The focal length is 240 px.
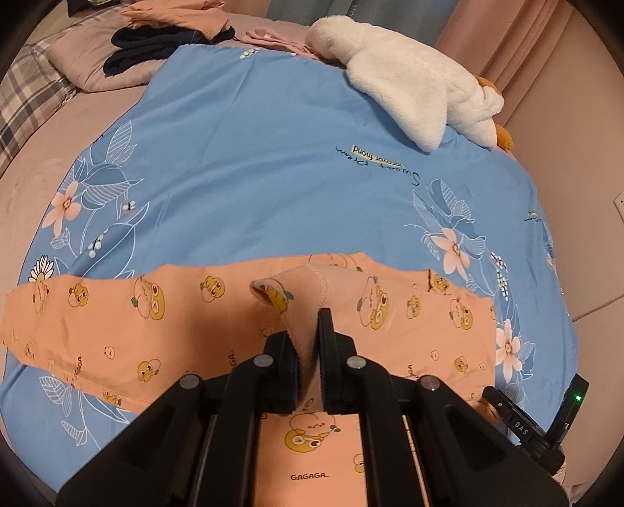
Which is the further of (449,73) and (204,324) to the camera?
(449,73)

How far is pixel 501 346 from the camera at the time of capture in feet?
0.896

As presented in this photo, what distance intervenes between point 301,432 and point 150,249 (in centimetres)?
23.1

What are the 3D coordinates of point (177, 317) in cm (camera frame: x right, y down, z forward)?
(-11.6, 5.4, 17.7)

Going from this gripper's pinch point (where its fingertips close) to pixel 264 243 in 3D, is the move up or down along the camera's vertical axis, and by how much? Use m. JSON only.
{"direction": "up", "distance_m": 0.047}

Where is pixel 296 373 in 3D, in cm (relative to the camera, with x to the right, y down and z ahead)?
(-0.6, 4.2, 7.8)

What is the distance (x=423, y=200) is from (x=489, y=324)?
235 millimetres

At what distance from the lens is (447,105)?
15.85 inches

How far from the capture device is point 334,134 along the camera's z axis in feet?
1.246

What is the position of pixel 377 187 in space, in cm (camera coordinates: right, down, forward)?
(10.0, -10.5, 35.3)

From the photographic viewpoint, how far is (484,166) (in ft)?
1.544

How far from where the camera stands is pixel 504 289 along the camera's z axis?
13.00 inches

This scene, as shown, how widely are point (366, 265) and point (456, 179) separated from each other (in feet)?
1.132

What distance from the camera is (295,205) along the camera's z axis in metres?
0.287

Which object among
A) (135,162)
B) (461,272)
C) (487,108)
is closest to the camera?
(135,162)

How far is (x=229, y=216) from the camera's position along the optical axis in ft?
0.832

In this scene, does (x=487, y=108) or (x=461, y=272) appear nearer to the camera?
(x=461, y=272)

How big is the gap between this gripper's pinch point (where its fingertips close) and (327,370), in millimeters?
56

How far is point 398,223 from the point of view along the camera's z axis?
0.329m

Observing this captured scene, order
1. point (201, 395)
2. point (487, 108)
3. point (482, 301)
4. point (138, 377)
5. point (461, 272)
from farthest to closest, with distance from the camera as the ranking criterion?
point (487, 108)
point (461, 272)
point (482, 301)
point (138, 377)
point (201, 395)

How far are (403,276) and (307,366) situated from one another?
0.715 ft

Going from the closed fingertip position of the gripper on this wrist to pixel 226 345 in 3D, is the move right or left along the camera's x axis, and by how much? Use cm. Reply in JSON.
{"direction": "left", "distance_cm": 7.5}

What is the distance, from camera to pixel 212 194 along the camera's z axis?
254 mm

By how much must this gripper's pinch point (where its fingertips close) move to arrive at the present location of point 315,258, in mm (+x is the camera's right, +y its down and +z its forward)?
(3, -31, 122)

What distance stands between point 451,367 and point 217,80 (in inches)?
22.86

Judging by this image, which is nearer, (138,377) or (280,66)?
(138,377)

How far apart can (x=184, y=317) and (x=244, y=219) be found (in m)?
0.126
